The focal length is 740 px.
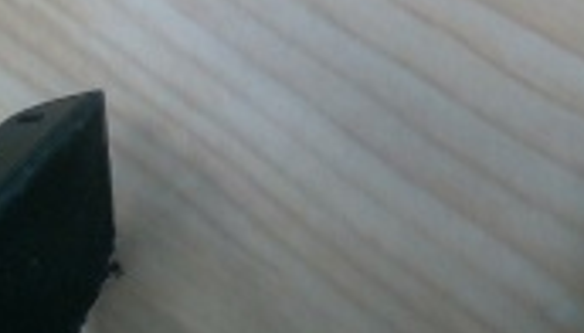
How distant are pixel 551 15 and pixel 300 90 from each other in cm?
4.4

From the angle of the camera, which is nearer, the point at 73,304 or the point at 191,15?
the point at 73,304

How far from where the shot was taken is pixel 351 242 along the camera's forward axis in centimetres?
10.6

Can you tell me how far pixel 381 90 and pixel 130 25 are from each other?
0.04m

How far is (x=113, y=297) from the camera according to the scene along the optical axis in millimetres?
104

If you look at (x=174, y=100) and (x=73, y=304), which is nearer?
(x=73, y=304)

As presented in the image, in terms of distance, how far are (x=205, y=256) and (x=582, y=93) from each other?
6.3 centimetres

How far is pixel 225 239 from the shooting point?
10.7 centimetres

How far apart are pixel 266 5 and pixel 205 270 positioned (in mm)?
45

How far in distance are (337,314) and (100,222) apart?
3.4 cm

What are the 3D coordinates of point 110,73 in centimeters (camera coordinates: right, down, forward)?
(-2.9, -1.5, 11.8)

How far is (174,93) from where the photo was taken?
116 millimetres

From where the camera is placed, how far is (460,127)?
11.2cm

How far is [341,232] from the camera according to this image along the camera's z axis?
10.6 cm

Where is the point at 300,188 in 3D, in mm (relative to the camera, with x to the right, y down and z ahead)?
(1, 3, 109)

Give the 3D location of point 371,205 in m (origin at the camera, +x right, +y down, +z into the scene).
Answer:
(0.012, 0.005, 0.108)

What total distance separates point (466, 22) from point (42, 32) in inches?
2.76

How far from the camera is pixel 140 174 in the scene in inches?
4.37

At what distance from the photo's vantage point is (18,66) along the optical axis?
0.391 ft

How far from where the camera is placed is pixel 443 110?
113 millimetres
